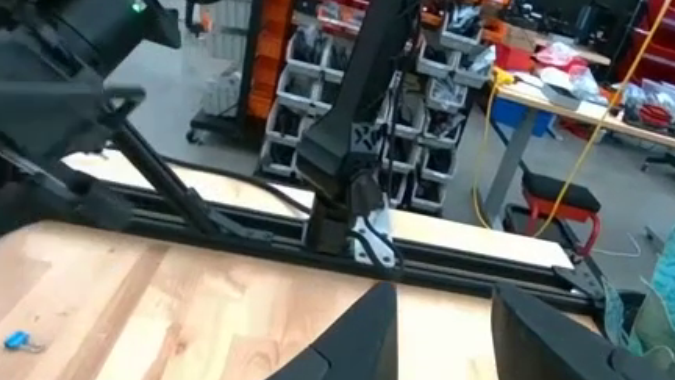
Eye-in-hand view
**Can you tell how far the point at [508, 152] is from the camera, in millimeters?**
2478 millimeters

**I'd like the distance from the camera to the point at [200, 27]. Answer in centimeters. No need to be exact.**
384 centimeters

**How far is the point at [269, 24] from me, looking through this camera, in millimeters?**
2363 millimeters

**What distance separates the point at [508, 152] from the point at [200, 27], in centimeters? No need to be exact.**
250 centimeters

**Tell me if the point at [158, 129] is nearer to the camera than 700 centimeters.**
yes

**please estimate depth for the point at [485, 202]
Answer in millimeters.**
2728 millimeters

